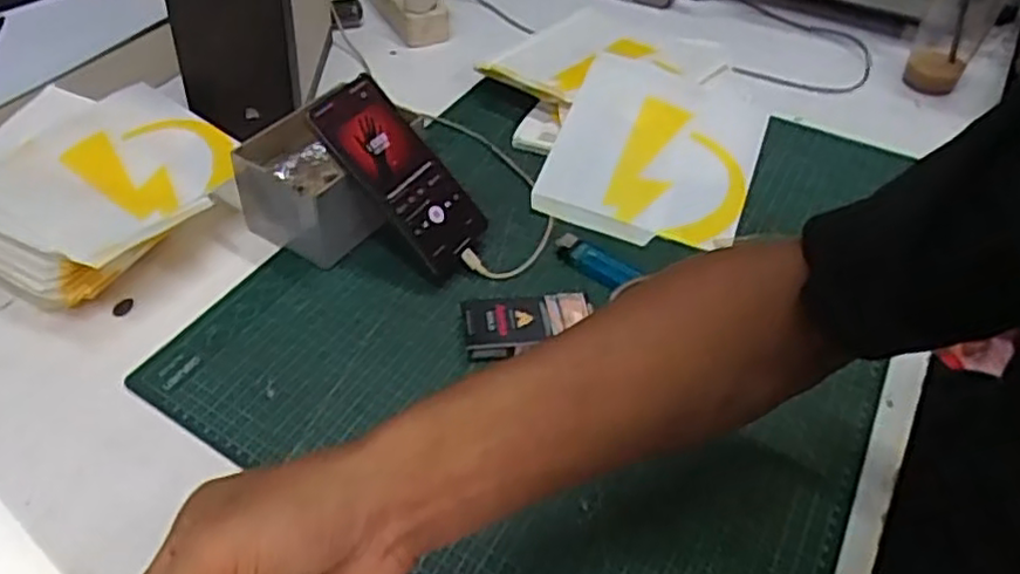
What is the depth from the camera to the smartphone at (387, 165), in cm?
61.7
